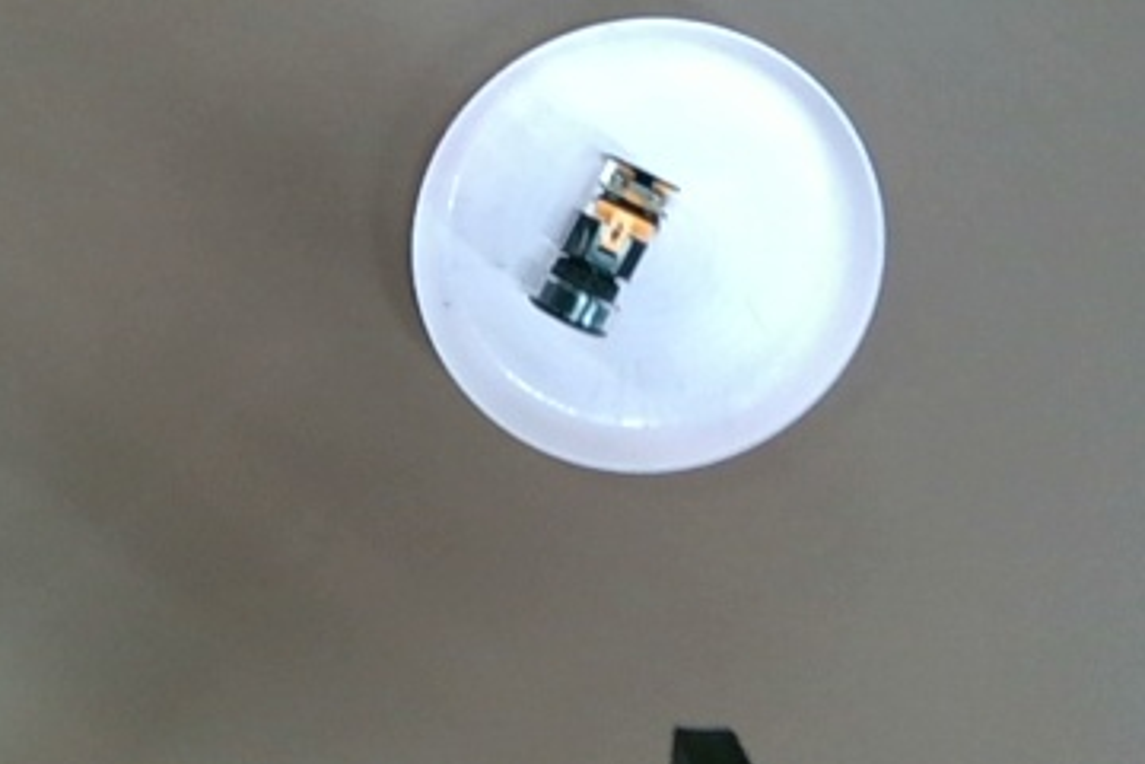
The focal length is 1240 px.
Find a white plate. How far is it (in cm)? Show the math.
Location: (745, 310)
Endpoints: (485, 408), (814, 79)
Size in the image = √((814 - 485)² + (408 - 79)²) = 465 px
Real size ≈ 18.5 cm
Distance = focal length · real size / size in the image = 1240 · 18.5 / 465 = 49.3 cm
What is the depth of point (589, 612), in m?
0.557
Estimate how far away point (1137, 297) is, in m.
0.494
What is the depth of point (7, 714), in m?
0.604
